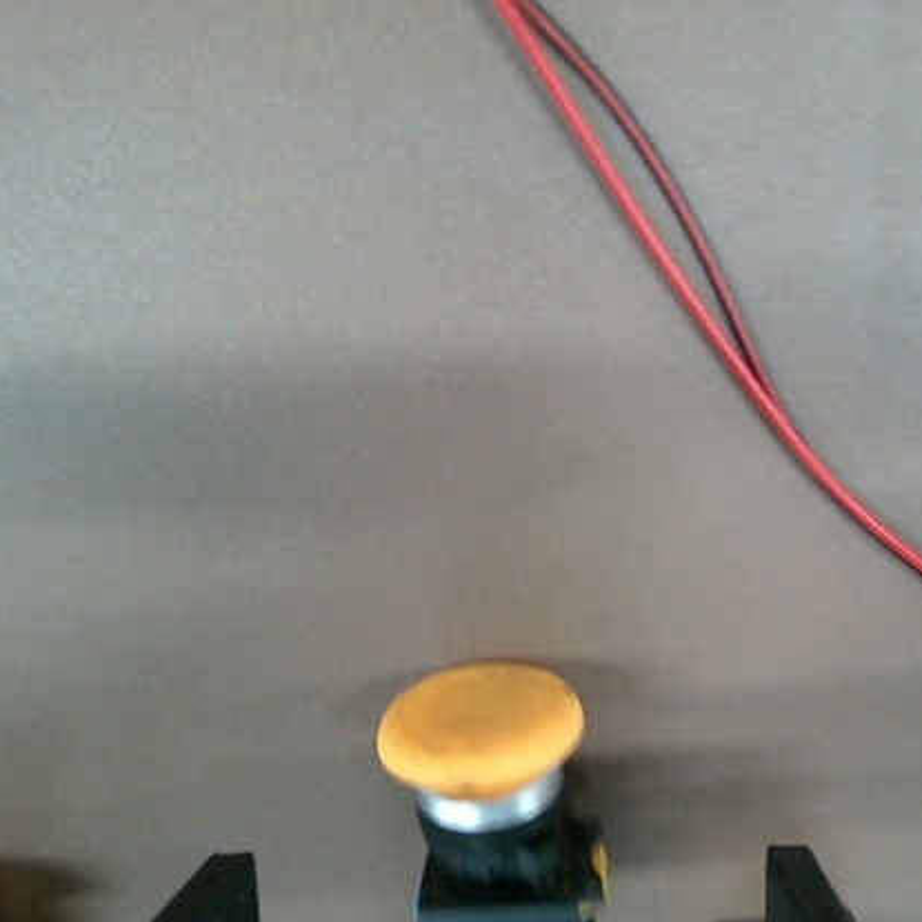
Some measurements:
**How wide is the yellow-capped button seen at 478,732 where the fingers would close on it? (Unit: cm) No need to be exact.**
4

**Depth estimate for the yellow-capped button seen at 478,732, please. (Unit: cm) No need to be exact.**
16

